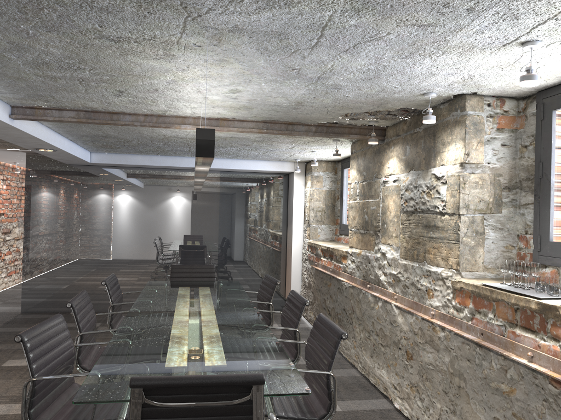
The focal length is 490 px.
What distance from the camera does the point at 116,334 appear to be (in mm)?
2754

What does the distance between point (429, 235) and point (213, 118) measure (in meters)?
1.83

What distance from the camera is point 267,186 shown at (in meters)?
7.06

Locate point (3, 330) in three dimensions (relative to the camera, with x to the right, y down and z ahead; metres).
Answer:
(-3.16, 1.38, 5.54)

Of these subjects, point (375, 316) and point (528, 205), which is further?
point (375, 316)

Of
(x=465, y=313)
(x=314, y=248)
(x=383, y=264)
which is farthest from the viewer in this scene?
(x=314, y=248)

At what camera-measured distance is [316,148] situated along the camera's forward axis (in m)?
5.33

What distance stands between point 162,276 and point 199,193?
4.19 ft

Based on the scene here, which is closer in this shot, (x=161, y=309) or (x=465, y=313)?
(x=465, y=313)

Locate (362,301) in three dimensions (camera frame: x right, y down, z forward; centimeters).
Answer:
(73, 81, 431)

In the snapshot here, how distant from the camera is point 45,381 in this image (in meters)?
2.30

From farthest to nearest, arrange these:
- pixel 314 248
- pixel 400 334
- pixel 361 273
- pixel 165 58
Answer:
1. pixel 314 248
2. pixel 361 273
3. pixel 400 334
4. pixel 165 58

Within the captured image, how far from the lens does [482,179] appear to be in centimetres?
284

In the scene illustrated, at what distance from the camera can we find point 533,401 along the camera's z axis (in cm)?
218

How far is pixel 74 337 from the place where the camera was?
5.34m

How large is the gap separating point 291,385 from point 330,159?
4.65 m

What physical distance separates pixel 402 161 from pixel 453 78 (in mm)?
1140

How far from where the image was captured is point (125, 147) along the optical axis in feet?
18.7

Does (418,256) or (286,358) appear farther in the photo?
(418,256)

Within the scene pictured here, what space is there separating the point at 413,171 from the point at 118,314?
2.78 meters

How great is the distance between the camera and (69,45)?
218 cm

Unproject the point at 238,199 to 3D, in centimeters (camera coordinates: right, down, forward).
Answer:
(-60, -15, 699)

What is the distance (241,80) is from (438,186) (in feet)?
4.58
